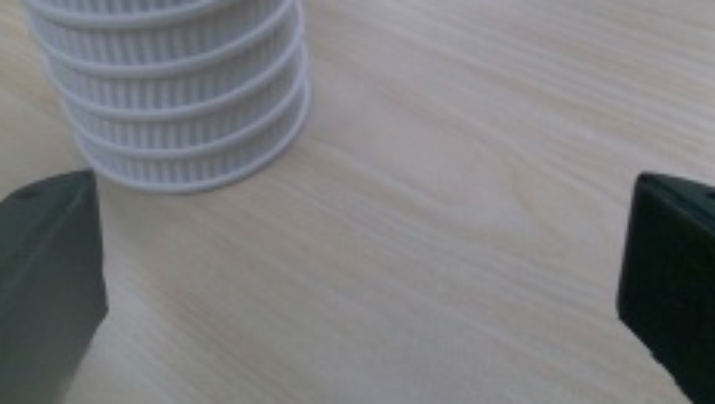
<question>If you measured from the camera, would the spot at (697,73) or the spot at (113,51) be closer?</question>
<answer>spot at (113,51)</answer>
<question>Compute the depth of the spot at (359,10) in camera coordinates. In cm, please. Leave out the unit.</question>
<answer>25.7</answer>
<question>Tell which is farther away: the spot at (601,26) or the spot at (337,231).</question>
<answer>spot at (601,26)</answer>
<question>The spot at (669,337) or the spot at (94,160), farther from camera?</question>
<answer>spot at (94,160)</answer>
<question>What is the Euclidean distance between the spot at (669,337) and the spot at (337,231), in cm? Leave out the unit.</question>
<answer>10.5</answer>
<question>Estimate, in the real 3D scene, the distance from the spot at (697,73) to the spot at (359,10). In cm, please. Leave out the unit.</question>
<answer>11.9</answer>
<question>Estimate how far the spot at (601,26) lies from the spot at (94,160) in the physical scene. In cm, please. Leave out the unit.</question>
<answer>18.3</answer>
